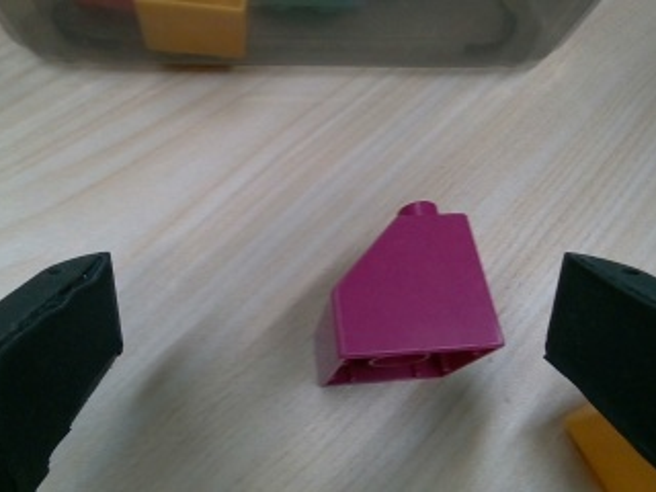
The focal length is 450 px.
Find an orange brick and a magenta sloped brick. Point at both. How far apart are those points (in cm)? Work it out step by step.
Orange brick: at (611, 458), depth: about 8.6 cm
Magenta sloped brick: at (415, 302), depth: about 9.0 cm
Offset across the image: about 4.8 cm
Depth offset = 9.0 - 8.6 = 0.4 cm
Straight-line distance = sqrt(offset across the image^2 + depth offset^2) = sqrt(4.8^2 + 0.4^2) = 4.8 cm
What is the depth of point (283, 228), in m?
0.128
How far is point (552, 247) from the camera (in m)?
0.131
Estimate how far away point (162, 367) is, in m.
0.108
